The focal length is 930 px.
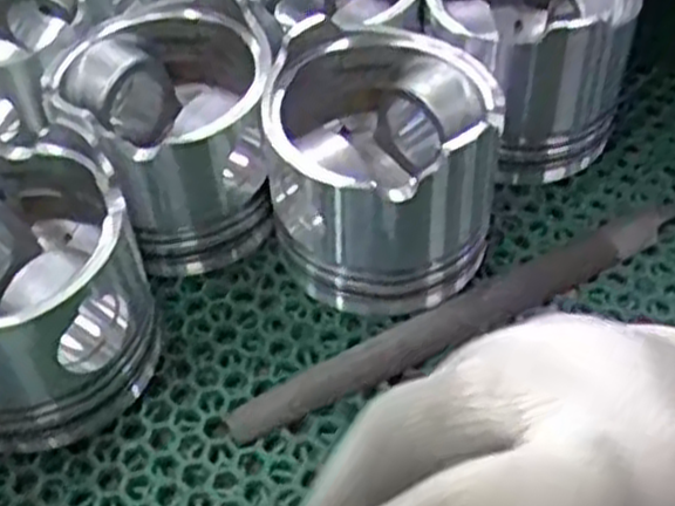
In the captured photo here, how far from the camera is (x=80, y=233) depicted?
1.229ft

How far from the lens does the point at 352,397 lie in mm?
359

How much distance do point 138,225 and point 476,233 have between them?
0.143m

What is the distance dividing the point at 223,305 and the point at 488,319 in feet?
0.360

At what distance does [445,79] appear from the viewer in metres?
0.370

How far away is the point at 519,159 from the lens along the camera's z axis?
42.4 centimetres

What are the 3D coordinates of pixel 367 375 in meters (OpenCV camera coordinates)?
(0.012, 0.048, 0.364)

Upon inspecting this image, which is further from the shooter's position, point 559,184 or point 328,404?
point 559,184

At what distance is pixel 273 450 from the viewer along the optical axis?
349 millimetres

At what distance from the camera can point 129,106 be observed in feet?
1.352

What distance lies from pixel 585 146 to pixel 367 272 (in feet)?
0.447

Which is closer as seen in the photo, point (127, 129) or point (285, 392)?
point (285, 392)

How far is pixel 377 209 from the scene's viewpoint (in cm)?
35.4

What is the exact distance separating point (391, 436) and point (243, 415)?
201 mm

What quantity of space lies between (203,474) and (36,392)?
0.069 m

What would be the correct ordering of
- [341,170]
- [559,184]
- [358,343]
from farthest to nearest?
[559,184], [358,343], [341,170]

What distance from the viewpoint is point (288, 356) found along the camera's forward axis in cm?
37.7

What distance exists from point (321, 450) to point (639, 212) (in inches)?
7.07

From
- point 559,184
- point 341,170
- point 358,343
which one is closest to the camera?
point 341,170

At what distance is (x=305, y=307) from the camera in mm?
389

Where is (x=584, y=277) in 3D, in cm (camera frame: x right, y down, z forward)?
(10.4, 1.0, 39.1)

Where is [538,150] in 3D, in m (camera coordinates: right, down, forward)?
(0.091, -0.047, 0.423)

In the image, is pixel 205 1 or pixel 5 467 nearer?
pixel 5 467
